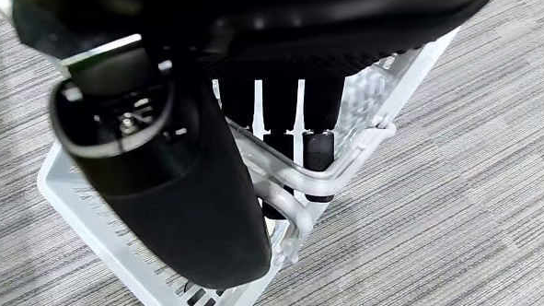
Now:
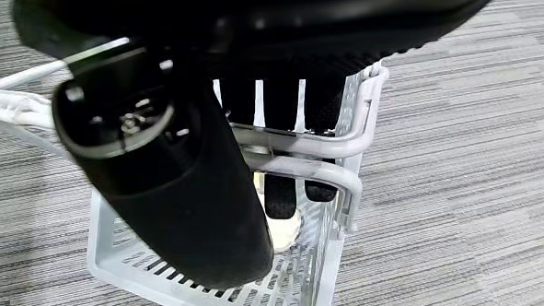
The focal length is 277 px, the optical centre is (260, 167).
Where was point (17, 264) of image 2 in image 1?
[27, 295]
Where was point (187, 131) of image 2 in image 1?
on the gripper
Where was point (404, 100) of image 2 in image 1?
hidden
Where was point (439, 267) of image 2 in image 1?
[428, 194]
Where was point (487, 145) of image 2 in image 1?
[452, 65]
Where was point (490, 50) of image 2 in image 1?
out of view
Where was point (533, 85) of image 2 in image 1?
out of view
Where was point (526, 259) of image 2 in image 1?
[512, 165]
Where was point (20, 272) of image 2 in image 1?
[32, 302]
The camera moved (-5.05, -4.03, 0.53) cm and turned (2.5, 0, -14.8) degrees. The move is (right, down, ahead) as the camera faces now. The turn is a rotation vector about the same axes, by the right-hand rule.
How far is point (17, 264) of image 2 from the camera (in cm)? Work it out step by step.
In image 1: (27, 295)
Lens distortion: small
Corrected for the turn = (27, 295) rotated by (-2.5, 0, 14.8) degrees = (-4, 244)
Shift in x = -4 - 17 = -21 px
Pixels from centre = -4 - 260 = -264 px
Depth = (focal length × move right - pixels from centre × move ahead) / shift = (277 × (-5.05) - (-264) × 0.53) / (-21) = (-1398.85 - (-139.92)) / (-21) = -1258.93 / (-21) = 59.9 cm
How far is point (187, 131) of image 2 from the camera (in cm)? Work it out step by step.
In image 1: it moves with the camera, so can't triangulate
Depth by eye ≈ 5.7 cm
